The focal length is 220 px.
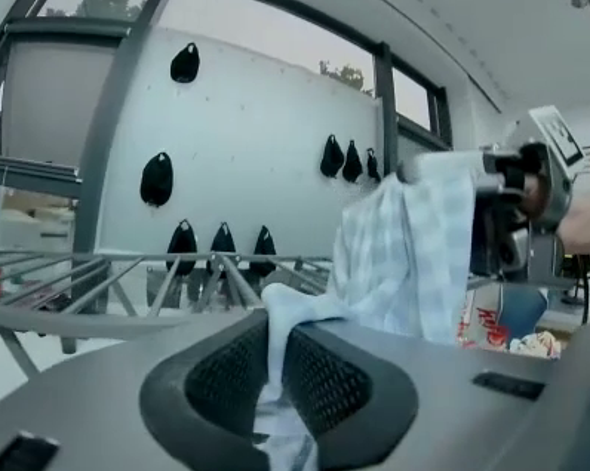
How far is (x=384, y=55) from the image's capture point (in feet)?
4.66

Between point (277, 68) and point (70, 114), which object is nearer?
point (70, 114)

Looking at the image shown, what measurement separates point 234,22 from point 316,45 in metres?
0.60

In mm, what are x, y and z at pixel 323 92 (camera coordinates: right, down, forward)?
(210, -923, 1282)

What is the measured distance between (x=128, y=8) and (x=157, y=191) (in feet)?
3.88

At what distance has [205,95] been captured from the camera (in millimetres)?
958

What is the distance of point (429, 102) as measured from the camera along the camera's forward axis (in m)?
1.94

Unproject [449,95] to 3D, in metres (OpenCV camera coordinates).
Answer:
(1.657, -1.366, 1.833)

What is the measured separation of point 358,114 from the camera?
1.42 m

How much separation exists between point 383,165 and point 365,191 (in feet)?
0.79

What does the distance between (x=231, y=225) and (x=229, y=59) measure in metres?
0.94

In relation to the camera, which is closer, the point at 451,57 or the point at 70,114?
the point at 70,114

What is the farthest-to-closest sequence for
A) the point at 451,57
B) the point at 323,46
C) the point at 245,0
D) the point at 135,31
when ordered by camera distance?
the point at 451,57, the point at 323,46, the point at 245,0, the point at 135,31

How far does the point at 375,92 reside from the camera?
150.6 cm

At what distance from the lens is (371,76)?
4.929ft

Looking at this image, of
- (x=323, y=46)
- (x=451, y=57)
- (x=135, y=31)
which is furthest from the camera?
(x=451, y=57)

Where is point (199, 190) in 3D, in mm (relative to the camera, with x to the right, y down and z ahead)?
(-464, -213, 1011)

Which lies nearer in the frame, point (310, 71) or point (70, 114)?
point (70, 114)

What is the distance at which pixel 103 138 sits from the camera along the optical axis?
700mm

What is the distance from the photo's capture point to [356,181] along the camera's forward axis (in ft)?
4.76

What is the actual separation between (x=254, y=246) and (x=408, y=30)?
2021 mm

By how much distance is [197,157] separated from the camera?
3.235 feet

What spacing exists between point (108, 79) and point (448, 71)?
2736 mm
